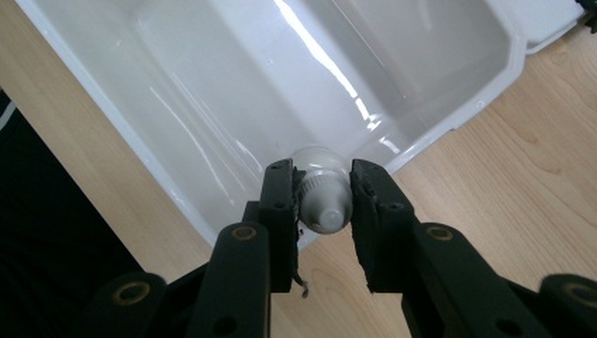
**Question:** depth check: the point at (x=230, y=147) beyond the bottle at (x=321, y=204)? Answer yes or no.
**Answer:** yes

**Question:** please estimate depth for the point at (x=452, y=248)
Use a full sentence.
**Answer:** Seen from the camera, the point at (x=452, y=248) lies at a depth of 6.5 centimeters.

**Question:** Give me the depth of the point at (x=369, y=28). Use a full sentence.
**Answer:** The distance between the lens and the point at (x=369, y=28) is 26.1 centimeters.

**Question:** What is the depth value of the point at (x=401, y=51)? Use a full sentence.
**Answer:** Looking through the camera, the point at (x=401, y=51) is about 25.8 centimeters away.

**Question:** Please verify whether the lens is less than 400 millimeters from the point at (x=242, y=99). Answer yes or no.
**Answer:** yes

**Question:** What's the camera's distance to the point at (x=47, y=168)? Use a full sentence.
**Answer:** The camera sees the point at (x=47, y=168) at a depth of 41.9 centimeters.

